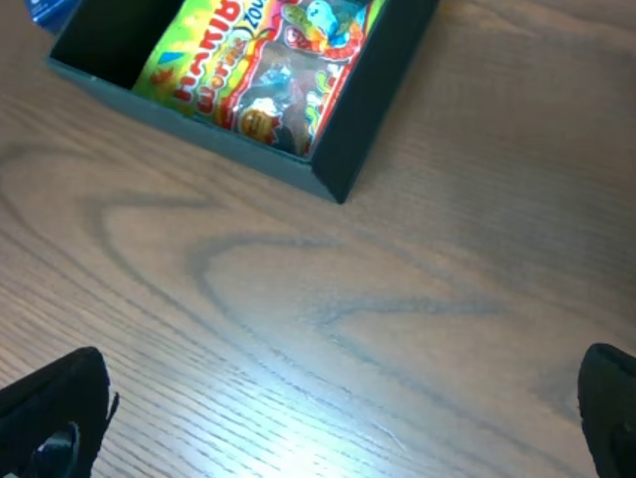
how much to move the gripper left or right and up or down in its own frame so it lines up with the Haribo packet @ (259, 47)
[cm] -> left: 5.7 centimeters / up: 3.2 centimeters
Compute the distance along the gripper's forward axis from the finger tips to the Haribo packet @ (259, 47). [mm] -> around 287 millimeters
